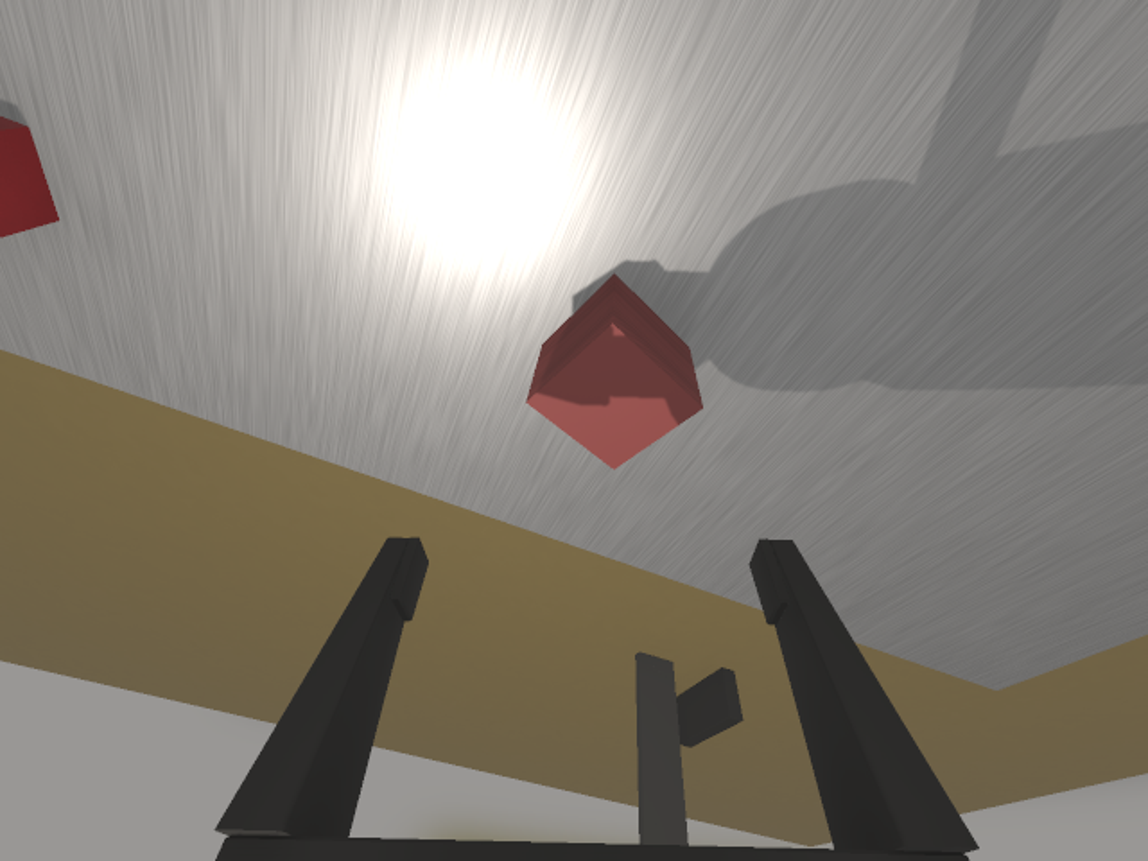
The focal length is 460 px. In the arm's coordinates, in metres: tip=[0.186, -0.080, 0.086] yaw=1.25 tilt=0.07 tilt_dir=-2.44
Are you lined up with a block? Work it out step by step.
Block: at (616, 375)
Going straight down, the gripper lands at: (598, 393)
Error right in the picture: about 0.007 m
Error up in the picture: about 0.009 m
Picture right, in the arm's axes = (cos(yaw), sin(yaw)) = (cos(1.25), sin(1.25)) = (0.315, 0.949)
Picture up, in the arm's axes = (-sin(yaw), cos(yaw)) = (-0.949, 0.315)
Move = error right * picture right + error up * picture up = 0.007 * (0.315, 0.949) + 0.009 * (-0.949, 0.315) = (-0.006, 0.009) m
Target = tip + move = (0.186, -0.080) + (-0.006, 0.009) = (0.180, -0.071) m
Distance to move = sqrt((-0.006)^2 + 0.009^2) = 0.011 m
Lined up (within 0.02 m)? 0.011 < 0.02, so yes
